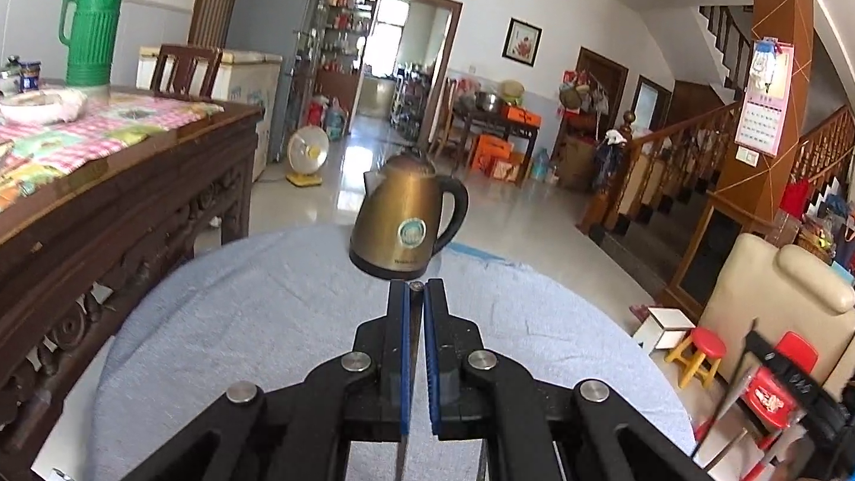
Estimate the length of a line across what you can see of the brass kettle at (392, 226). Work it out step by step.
Actual span: about 22.5 cm
Opposite edges: (361, 269), (435, 170)
Span in pixels = sqrt((435 - 361)^2 + (269 - 170)^2) = 124 px
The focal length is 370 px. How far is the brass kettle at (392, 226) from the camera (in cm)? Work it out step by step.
Distance from the camera = focal length * actual span / span in pixels = 370 * 22.5 / 124 = 67.1 cm
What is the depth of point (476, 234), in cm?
252.9
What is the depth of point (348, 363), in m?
0.079
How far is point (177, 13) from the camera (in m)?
1.702
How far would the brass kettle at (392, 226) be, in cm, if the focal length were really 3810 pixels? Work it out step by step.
Distance from the camera = focal length * actual span / span in pixels = 3810 * 22.5 / 124 = 691.3 cm
